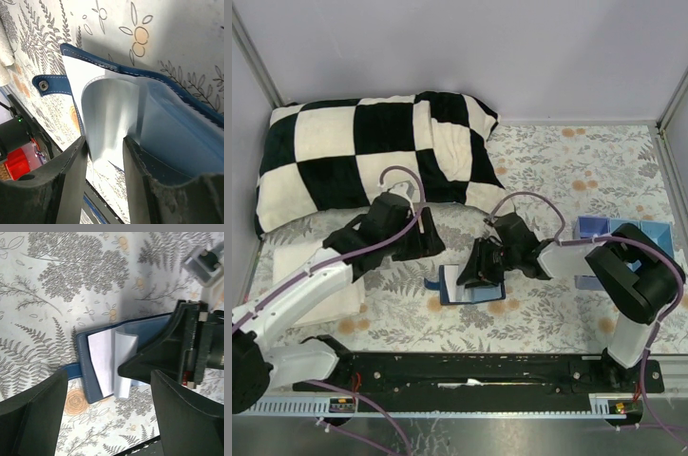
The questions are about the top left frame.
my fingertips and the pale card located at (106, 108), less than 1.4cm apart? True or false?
False.

